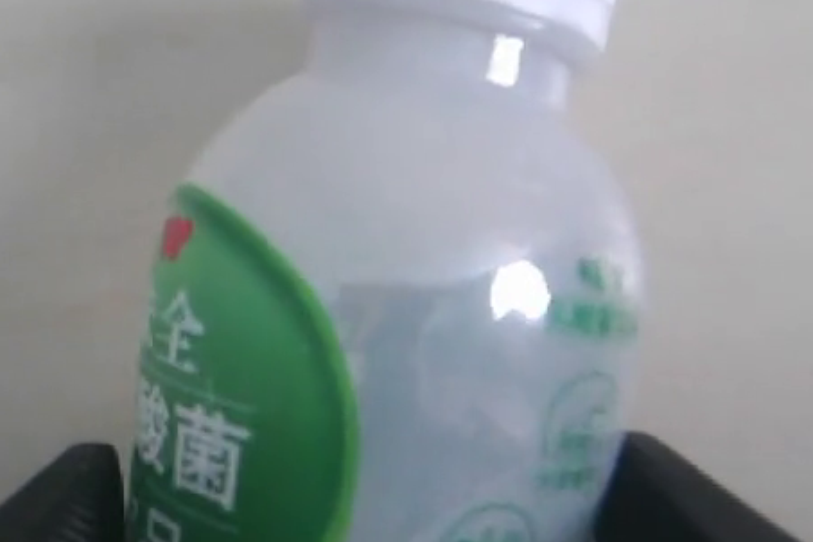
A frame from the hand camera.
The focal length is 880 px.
### Q: how far are the fingertips from the bottle at (395, 302)? I need it in m. Just the number.
0.043

